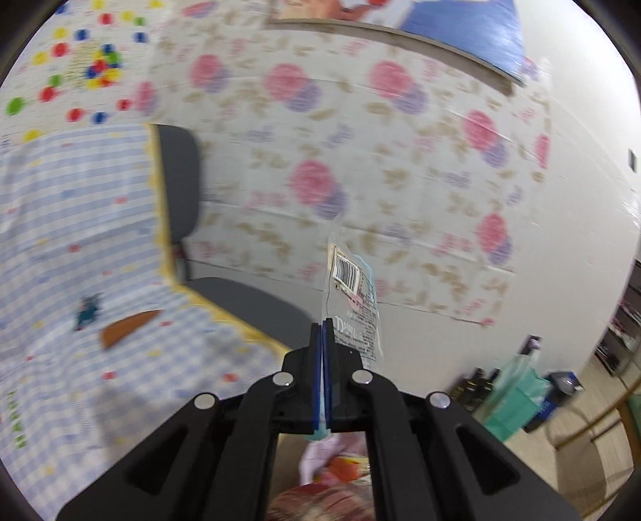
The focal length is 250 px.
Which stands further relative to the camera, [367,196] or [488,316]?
[488,316]

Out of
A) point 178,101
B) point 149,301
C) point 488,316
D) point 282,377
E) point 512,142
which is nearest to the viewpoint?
point 282,377

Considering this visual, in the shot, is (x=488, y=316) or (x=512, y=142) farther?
(x=488, y=316)

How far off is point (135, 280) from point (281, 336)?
0.333 metres

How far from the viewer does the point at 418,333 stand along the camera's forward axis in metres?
0.695

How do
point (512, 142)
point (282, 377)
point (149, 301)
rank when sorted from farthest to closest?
point (512, 142), point (149, 301), point (282, 377)

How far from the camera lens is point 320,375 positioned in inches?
3.38

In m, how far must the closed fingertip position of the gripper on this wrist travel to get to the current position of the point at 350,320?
0.035

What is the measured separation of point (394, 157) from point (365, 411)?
1.869 feet

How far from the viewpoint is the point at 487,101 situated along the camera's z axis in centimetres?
41.3

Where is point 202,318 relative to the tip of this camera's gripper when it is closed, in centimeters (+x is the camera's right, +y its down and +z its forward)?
(-20.3, 4.9, 25.7)

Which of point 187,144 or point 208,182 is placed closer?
point 187,144

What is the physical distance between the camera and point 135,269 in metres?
0.404

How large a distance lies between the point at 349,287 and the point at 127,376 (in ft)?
1.010

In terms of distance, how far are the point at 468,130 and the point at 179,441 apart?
70.2cm

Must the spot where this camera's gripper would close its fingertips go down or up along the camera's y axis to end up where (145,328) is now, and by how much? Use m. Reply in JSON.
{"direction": "down", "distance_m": 0.061}

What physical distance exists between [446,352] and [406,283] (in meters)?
0.311

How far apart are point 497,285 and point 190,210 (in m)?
0.852

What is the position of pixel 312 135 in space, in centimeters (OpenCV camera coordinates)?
(-1.8, -32.0, 52.2)

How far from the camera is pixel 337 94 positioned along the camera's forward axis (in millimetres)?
474

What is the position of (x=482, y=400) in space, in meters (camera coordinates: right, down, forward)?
(0.628, 0.504, 0.703)

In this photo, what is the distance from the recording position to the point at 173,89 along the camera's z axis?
486mm

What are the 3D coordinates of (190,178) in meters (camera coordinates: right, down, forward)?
(-0.289, -0.206, 0.472)

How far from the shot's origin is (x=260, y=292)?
485mm

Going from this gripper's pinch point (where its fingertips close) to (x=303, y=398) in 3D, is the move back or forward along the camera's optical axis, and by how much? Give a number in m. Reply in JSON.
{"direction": "back", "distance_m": 0.057}

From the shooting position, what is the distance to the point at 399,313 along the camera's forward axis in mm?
674

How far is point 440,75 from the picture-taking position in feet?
1.349
